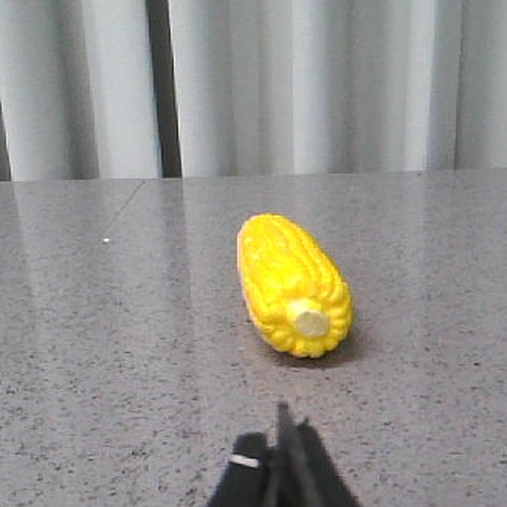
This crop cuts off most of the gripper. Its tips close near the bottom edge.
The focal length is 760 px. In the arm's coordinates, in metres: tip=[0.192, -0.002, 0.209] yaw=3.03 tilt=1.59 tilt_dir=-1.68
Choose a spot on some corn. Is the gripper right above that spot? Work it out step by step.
Corn: pixel (293, 281)
Going straight down, the gripper lands: below the image
Offset right in the image ≈ 0.004 m
Offset up in the image ≈ 0.242 m
Image right, in the arm's axes = (cos(yaw), sin(yaw)) = (cos(3.03), sin(3.03)) = (-0.994, 0.111)
Image up, in the arm's axes = (-sin(yaw), cos(yaw)) = (-0.111, -0.994)
Move = offset right × image right + offset up × image up = 0.004 × (-0.994, 0.111) + 0.242 × (-0.111, -0.994) = (-0.031, -0.240) m
Goal = tip + move = (0.192, -0.002) + (-0.031, -0.240) = (0.161, -0.242) m
Length of the move = √((-0.031)² + (-0.240)²) = 0.242 m
Lined up (within 0.02 m)? 0.242 ≥ 0.02, so no
